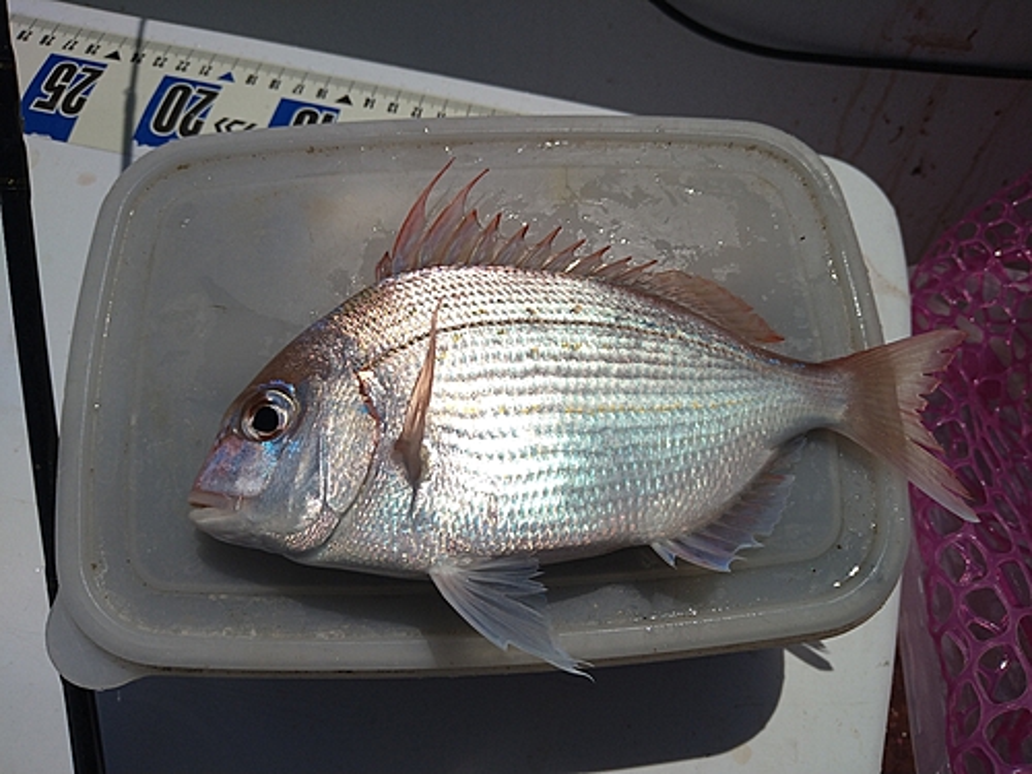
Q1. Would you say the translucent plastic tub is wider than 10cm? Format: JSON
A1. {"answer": true}

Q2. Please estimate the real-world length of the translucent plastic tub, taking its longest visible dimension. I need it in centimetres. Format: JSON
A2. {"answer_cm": 28.8}

